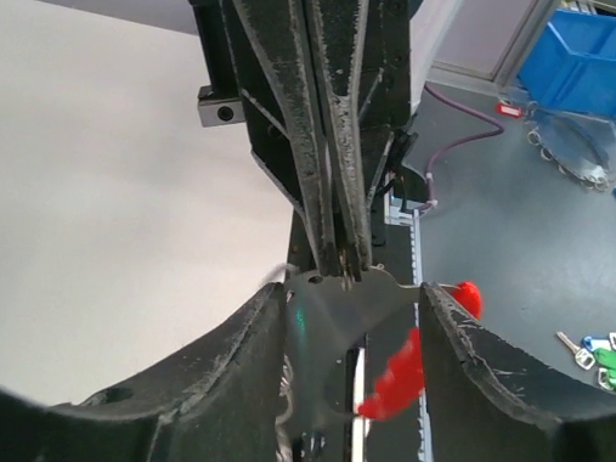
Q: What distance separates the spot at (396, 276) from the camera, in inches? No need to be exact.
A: Around 24 inches.
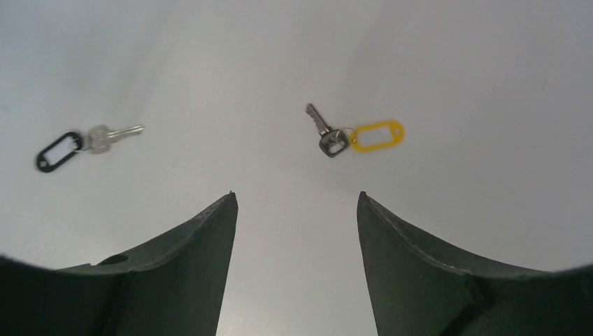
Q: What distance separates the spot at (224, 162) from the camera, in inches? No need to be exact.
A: Around 11 inches.
